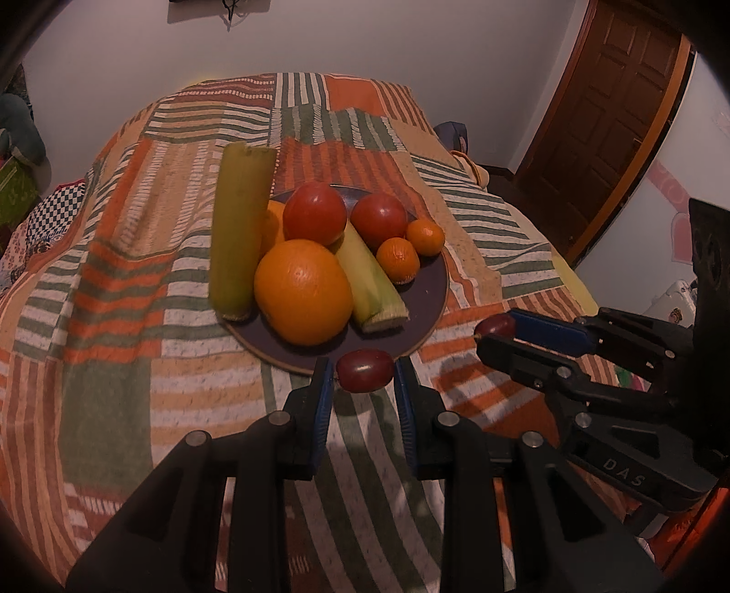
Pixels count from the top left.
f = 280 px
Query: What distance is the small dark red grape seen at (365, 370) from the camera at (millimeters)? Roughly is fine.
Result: 118
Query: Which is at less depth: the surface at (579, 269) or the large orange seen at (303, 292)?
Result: large orange seen at (303, 292)
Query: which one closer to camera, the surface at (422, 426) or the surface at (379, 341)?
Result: surface at (422, 426)
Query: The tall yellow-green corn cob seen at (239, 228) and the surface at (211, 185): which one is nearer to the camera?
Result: tall yellow-green corn cob seen at (239, 228)
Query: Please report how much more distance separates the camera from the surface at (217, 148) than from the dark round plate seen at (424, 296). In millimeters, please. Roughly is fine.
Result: 79
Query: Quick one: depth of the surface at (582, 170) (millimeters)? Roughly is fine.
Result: 1328
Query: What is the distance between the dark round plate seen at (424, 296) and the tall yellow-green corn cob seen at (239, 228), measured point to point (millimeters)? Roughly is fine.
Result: 146
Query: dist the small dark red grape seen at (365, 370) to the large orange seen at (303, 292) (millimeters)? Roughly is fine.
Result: 58
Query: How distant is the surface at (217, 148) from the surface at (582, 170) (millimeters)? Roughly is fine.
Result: 2052
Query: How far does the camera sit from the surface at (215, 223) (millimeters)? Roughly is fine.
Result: 143
